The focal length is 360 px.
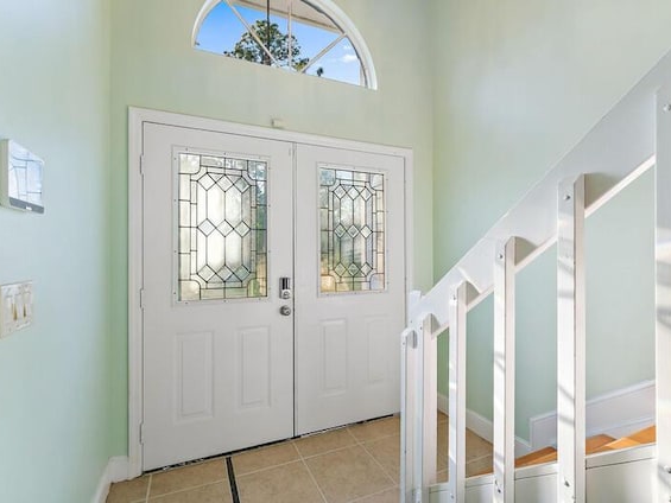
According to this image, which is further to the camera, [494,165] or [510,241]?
[494,165]

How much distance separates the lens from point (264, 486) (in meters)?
1.98

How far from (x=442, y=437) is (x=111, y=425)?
210cm

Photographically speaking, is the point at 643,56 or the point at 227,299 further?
the point at 227,299

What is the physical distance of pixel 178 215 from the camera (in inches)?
85.6

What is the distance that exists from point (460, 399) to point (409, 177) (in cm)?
205

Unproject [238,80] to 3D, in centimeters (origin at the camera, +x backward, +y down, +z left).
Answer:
(-234, -112, 63)

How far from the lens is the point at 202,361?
223 cm

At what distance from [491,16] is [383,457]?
3025 mm

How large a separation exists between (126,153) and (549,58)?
8.25 feet

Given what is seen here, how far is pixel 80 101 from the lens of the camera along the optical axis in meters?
1.53

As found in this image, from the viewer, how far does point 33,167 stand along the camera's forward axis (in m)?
1.04

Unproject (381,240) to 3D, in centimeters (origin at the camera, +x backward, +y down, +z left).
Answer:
(-279, -9, -36)

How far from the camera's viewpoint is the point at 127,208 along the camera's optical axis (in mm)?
2067

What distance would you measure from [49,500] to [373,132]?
8.71ft

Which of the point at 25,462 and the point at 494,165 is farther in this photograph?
the point at 494,165

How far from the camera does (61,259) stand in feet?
4.32

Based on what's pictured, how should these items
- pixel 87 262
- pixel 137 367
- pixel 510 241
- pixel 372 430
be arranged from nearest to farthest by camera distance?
pixel 510 241 → pixel 87 262 → pixel 137 367 → pixel 372 430

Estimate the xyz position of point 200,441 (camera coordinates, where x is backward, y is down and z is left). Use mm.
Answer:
(-2217, 1174, 833)

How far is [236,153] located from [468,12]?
2.00 metres

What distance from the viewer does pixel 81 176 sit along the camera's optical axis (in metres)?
1.56

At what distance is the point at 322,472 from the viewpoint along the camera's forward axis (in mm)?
2112

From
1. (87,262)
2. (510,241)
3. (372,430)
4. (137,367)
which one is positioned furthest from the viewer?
(372,430)
